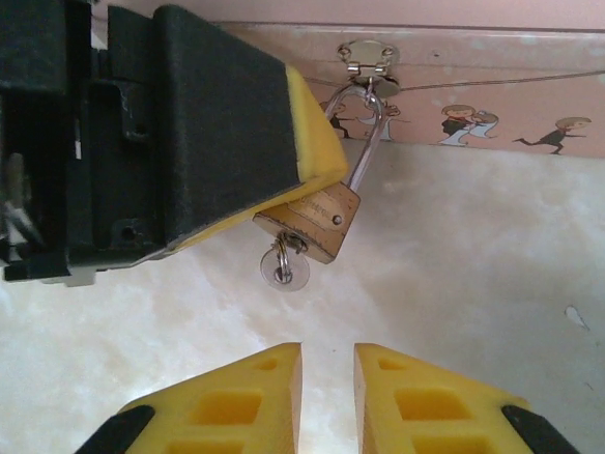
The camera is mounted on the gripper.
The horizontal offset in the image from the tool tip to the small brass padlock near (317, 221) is 0.3 centimetres to the left.
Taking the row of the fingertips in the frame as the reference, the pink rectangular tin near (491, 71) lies above it.
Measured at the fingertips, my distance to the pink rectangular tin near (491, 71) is 11.3 centimetres.
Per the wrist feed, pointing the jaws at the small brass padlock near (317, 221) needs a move up.
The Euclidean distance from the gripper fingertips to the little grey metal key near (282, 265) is 4.7 centimetres.
